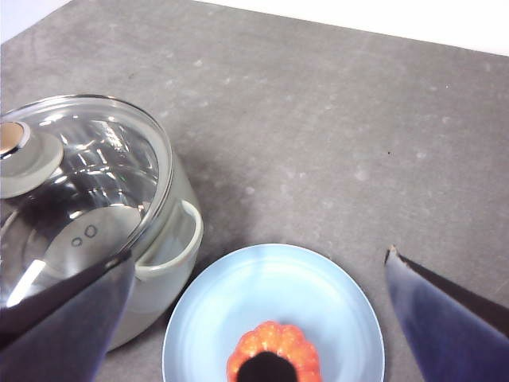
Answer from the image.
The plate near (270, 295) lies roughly 0.26 metres from the fingertips.
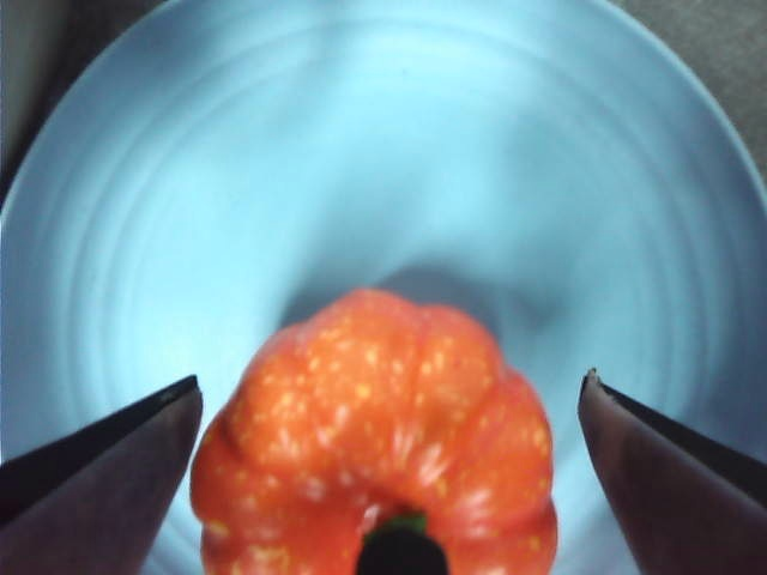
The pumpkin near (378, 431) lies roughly 0.03 metres from the fingertips.
